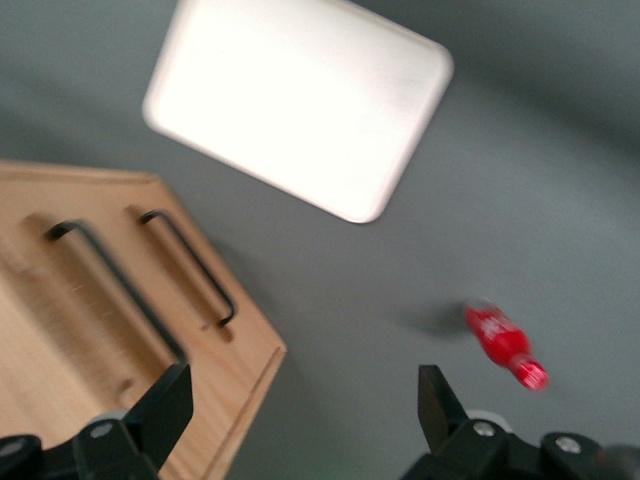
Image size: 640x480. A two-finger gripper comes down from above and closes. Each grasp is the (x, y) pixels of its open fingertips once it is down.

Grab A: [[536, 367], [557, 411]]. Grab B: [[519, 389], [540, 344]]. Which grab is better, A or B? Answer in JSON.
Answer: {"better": "B", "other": "finger_hits_object"}

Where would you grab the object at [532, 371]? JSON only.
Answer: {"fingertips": [[504, 379], [536, 346]]}

